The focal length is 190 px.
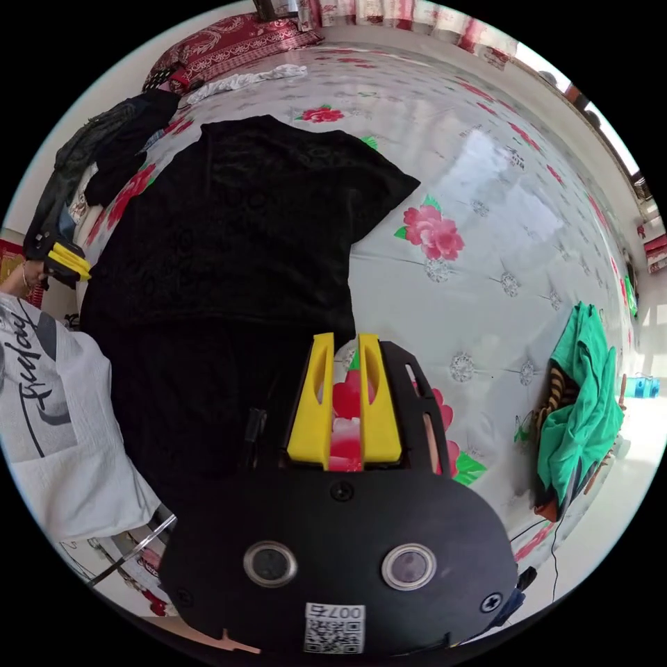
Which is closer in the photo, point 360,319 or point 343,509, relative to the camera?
point 343,509

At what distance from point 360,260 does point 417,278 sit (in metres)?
0.06

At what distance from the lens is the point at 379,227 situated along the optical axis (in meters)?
0.18

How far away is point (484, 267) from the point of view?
17.9cm

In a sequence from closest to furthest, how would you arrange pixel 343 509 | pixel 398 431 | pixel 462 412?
pixel 343 509 → pixel 398 431 → pixel 462 412

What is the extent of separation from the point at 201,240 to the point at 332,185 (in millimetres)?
168

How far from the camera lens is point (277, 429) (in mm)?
66

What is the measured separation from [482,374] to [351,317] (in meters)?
0.16

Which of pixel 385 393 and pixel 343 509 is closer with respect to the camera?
pixel 343 509

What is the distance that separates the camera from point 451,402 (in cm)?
17.6

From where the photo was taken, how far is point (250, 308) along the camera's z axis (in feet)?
0.61

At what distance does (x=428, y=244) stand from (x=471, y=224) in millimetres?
81

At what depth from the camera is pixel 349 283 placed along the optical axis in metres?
0.18

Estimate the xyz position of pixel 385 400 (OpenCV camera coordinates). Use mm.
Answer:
(21, 24, 76)

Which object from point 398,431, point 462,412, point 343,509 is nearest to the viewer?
point 343,509

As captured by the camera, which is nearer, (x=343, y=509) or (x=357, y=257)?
(x=343, y=509)

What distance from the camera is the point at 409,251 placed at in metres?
0.18

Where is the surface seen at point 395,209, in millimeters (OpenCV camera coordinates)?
(69, -150, 185)

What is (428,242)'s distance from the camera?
183mm

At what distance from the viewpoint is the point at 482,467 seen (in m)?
0.17

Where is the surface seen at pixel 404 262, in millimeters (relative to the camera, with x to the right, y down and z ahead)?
(72, -82, 183)

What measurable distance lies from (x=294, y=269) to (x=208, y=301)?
10.4cm

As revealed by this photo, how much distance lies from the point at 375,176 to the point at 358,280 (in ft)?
0.45
